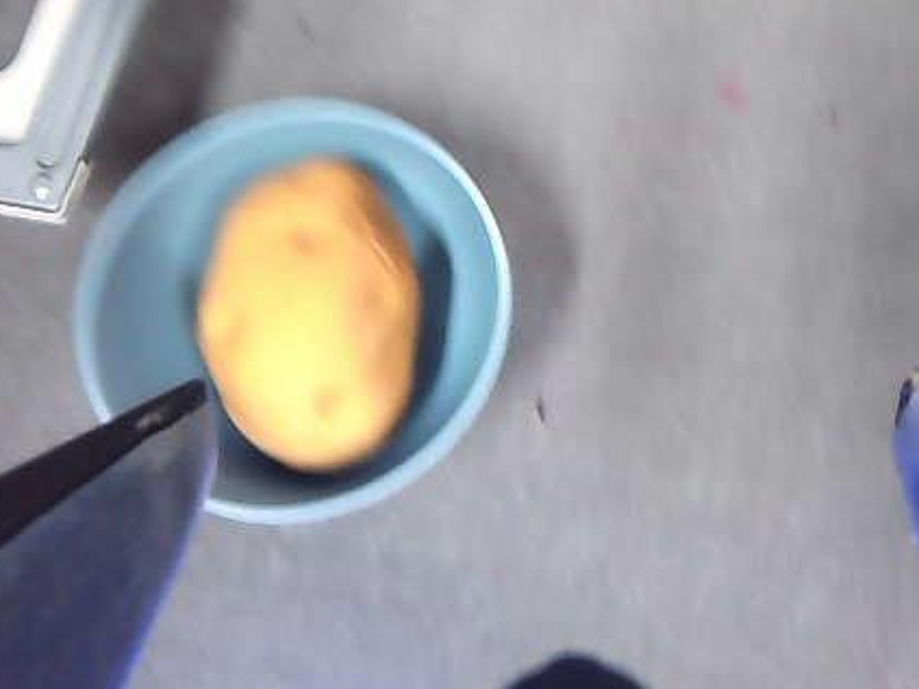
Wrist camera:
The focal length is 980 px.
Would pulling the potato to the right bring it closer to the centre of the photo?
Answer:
Yes.
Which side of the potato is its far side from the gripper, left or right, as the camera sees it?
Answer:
Left.
